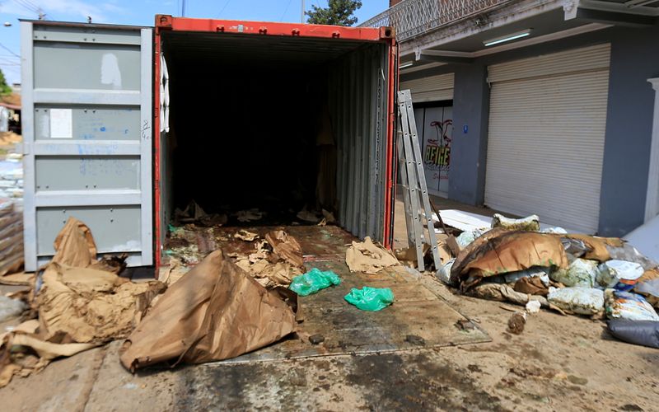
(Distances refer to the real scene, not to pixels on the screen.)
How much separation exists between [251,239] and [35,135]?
3.02 meters

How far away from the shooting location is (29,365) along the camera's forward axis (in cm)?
371

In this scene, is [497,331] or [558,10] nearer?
[497,331]

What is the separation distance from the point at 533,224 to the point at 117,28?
574 centimetres

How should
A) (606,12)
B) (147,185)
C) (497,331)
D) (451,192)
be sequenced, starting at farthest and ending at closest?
(451,192)
(606,12)
(147,185)
(497,331)

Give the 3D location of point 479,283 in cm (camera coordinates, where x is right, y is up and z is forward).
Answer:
(166, -85, 566)

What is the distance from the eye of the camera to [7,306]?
4621 mm

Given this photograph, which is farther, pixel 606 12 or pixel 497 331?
pixel 606 12

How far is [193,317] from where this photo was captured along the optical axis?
3.77 m

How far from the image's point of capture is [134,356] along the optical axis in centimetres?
363

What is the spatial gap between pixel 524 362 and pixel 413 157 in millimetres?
3150

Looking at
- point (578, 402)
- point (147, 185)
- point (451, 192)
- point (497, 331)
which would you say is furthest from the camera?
point (451, 192)

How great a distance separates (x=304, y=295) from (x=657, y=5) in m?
6.67

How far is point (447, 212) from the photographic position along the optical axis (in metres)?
10.8

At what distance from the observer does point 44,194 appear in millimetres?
5266

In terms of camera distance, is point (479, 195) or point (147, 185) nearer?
point (147, 185)

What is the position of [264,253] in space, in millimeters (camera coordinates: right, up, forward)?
(-812, -587, 6359)

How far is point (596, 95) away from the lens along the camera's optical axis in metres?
9.09

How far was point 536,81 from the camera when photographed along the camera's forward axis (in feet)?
35.0

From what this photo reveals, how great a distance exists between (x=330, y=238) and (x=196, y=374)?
415cm

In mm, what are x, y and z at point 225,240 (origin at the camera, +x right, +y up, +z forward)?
(-1492, -490, 7348)

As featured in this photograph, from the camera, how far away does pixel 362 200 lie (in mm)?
7250

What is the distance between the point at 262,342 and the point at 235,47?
16.5 feet
